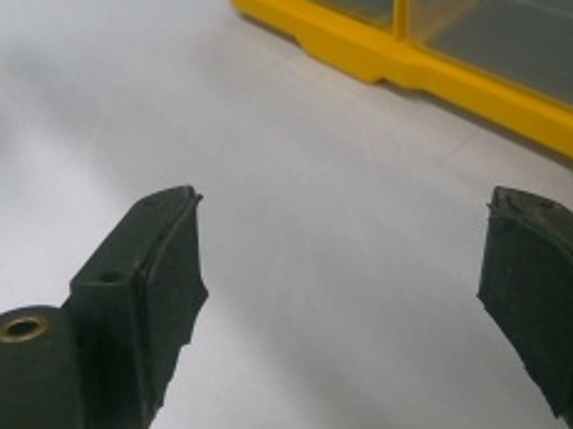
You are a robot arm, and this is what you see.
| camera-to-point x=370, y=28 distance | 27 centimeters |
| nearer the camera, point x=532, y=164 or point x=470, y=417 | point x=470, y=417 |
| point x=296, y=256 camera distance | 21 centimeters |
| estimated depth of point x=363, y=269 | 21 centimeters |
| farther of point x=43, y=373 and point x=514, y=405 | point x=514, y=405 |
